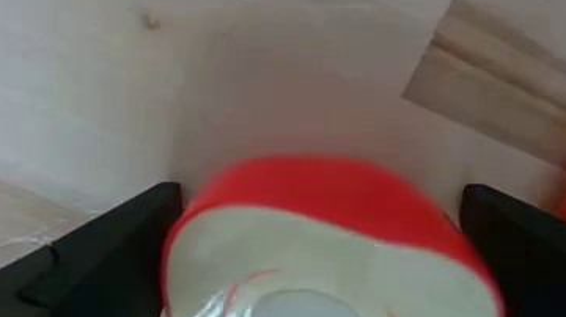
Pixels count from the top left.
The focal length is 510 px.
[request] How far does the spot at (480, 223) lie from the point of view of this shot? Answer in m.
[reply] 0.099 m.
[request] I want the one farther from the camera, the spot at (88, 69) or the spot at (47, 255).
[reply] The spot at (88, 69).
[request] Depth estimate for the spot at (541, 11), please. Answer in m.
[reply] 0.097 m.
[request] what is distance of the spot at (431, 168) to the camera
Answer in m.
[reply] 0.110 m.
[request] The spot at (398, 101) — depth? Answer in m.
[reply] 0.104 m.
[request] How far is the spot at (170, 101) from me, looking through this camera? Answer in m.
[reply] 0.103 m.
